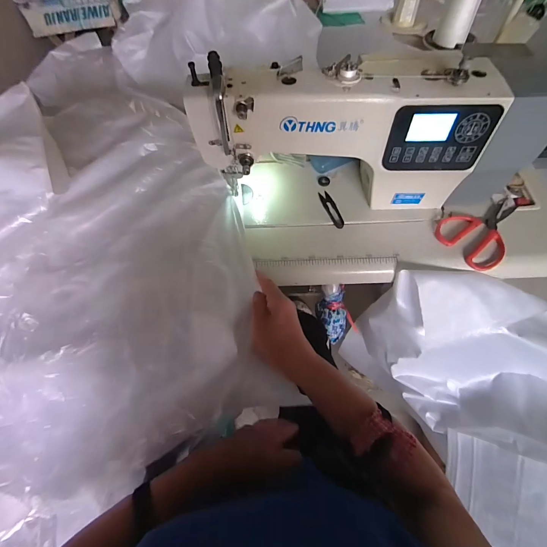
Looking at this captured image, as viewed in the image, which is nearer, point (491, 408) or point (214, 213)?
point (214, 213)

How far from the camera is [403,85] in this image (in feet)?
1.406

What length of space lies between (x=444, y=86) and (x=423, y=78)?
3.1 cm

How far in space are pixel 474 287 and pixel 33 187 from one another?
30.47 inches

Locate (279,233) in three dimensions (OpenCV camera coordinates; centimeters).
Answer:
(1.1, -7.9, 60.3)

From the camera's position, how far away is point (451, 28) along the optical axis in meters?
0.687

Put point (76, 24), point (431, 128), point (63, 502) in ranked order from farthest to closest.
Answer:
1. point (76, 24)
2. point (63, 502)
3. point (431, 128)

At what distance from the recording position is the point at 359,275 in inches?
22.19

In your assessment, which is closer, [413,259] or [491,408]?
[413,259]

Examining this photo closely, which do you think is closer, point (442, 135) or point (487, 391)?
point (442, 135)

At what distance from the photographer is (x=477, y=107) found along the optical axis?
422mm

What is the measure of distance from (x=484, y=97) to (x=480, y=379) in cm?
59.8

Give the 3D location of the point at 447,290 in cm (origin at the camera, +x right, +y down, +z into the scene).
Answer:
(30.3, 2.9, 52.9)

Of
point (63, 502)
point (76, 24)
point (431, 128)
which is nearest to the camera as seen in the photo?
point (431, 128)

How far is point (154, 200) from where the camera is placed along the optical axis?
0.608m

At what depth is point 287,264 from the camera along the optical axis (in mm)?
562

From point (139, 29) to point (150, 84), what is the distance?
0.772ft

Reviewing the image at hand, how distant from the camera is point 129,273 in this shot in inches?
20.83

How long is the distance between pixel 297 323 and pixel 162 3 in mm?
1711

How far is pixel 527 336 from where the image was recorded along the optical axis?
25.39 inches

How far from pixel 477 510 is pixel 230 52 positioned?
1.565 m

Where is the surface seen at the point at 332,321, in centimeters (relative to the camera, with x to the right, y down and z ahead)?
(14.8, 12.1, 75.8)

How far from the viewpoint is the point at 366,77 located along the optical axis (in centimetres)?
43.7
